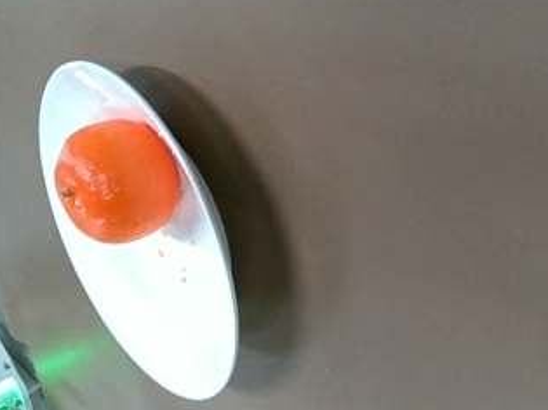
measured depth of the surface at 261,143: 34.7 cm
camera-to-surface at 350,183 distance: 30.5 cm
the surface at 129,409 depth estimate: 65.8 cm
